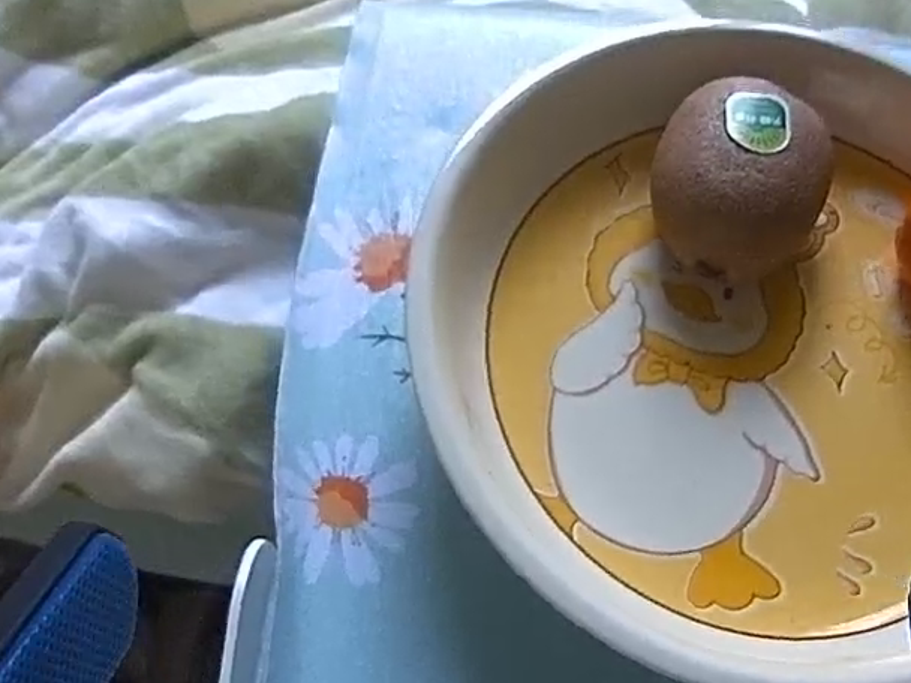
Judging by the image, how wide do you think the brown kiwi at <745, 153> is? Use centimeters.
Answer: 4.8 centimeters
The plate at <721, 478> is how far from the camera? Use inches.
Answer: 8.9 inches
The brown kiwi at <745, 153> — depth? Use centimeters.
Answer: 23.8 centimeters
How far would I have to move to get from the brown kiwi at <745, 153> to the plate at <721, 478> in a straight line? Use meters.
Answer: 0.085 meters
